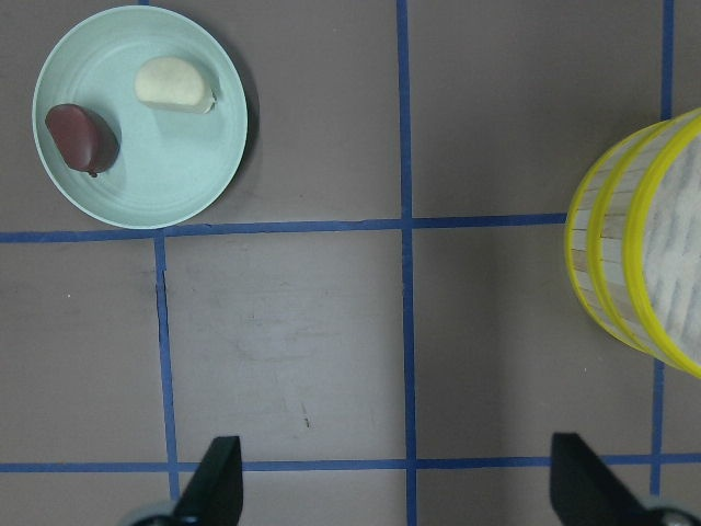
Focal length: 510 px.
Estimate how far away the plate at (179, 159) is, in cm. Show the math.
True size ≈ 19.8 cm
Opposite edges: (33, 117), (246, 117)
Size in the image = 246 - 33 = 213 px
Distance = focal length × true size / size in the image = 510 × 19.8 / 213 = 47.4 cm
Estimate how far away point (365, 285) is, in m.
0.491
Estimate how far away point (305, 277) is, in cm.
49.3
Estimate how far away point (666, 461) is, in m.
0.495
